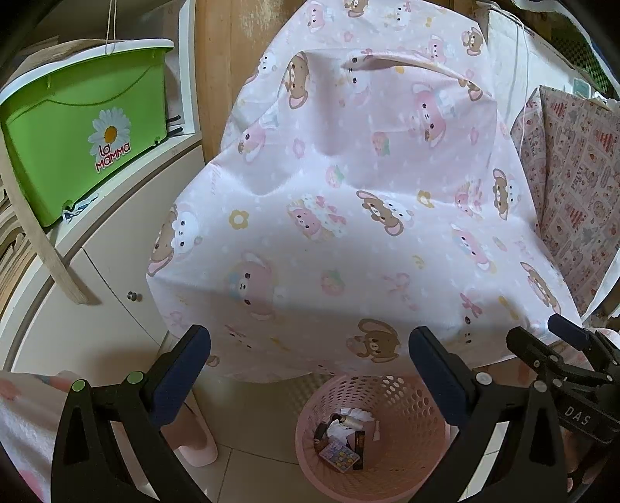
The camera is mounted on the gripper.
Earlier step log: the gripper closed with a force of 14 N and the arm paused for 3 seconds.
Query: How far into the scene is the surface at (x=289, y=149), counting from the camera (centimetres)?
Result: Somewhere near 28.9cm.
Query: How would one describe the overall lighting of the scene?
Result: Bright and fairly even
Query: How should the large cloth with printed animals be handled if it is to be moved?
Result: It should be gripped firmly by an edge and lifted slowly so that it does not snag on nearby objects.
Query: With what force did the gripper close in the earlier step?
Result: The gripper closed with a force of 14 N.
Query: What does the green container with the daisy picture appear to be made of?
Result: It appears to be made of plastic.
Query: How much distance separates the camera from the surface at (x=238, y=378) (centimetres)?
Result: The camera is 37.9cm from the surface at (x=238, y=378).
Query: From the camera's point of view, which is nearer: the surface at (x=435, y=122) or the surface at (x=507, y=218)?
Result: That's the surface at (x=435, y=122).
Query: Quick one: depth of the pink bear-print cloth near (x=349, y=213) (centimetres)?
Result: Maybe 28.7cm.
